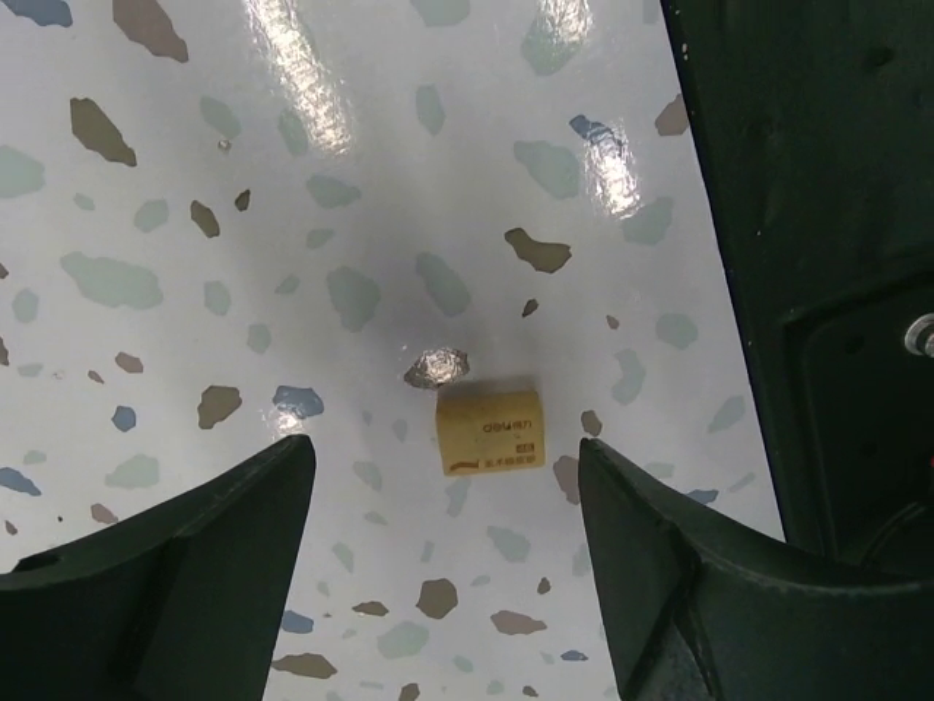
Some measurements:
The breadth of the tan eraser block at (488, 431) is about 3 cm.
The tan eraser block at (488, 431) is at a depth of 17 cm.
